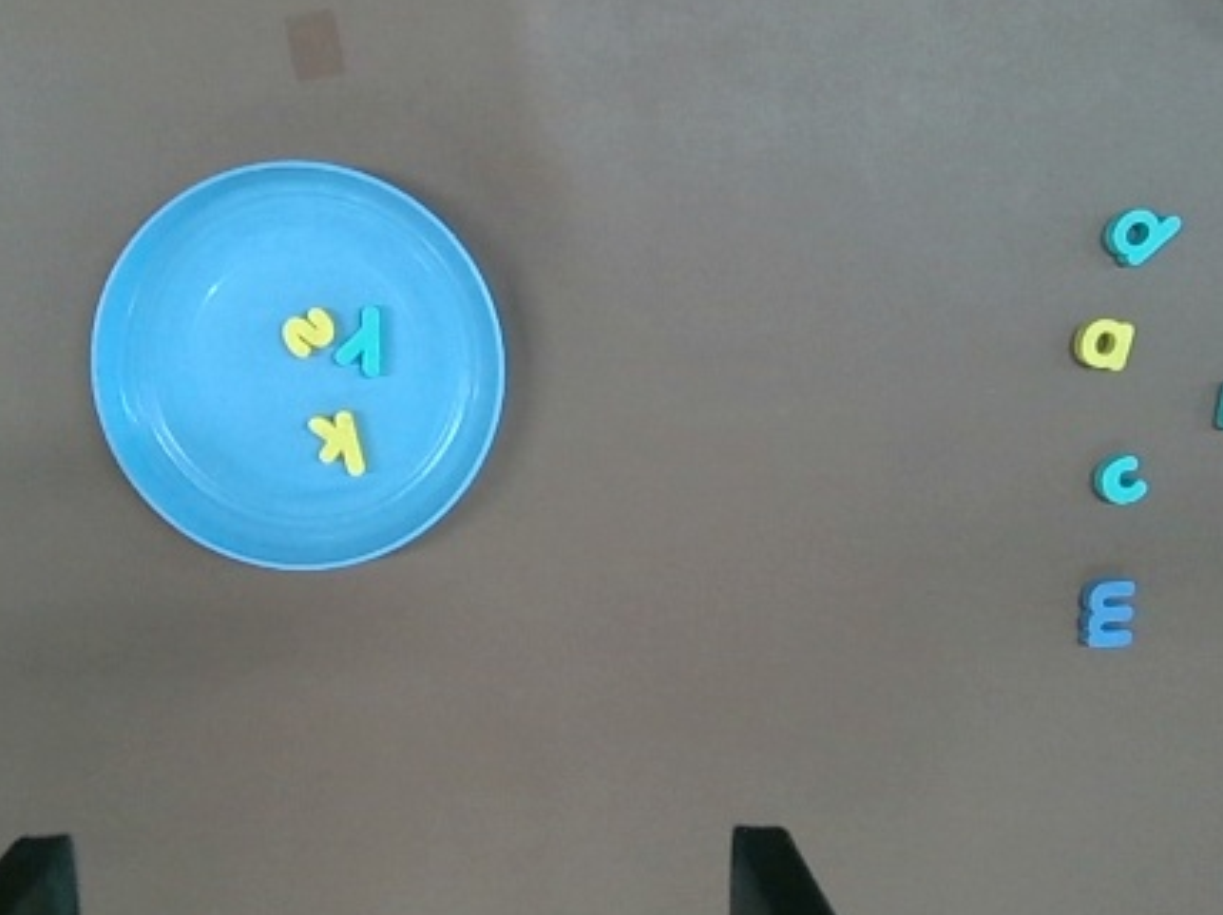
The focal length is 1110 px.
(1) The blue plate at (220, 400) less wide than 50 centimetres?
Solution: Yep
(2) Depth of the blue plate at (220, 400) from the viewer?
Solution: 55.1 centimetres
